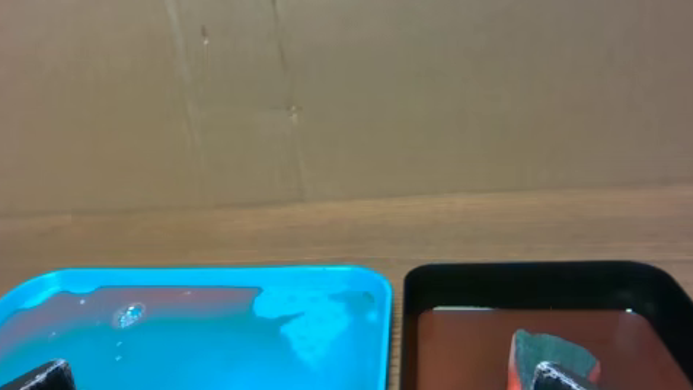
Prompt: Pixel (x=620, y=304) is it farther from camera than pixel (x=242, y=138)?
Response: No

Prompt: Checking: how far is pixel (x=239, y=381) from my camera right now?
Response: 347 mm

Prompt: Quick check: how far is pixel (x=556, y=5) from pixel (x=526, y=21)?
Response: 32 mm

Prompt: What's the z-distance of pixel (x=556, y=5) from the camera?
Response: 536 mm

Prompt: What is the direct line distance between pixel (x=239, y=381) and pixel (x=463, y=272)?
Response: 198 mm

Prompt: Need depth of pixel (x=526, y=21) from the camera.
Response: 545 mm

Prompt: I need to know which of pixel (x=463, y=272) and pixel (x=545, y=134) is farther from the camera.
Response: Pixel (x=545, y=134)

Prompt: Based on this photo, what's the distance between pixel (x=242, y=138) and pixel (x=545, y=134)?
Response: 382 mm

